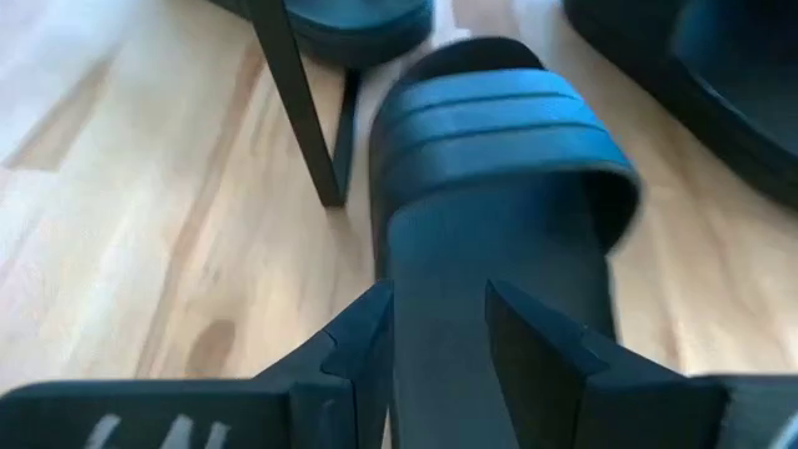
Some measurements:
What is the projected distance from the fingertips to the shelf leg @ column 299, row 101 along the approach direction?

48 millimetres or so.

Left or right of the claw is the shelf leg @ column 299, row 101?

That's left.

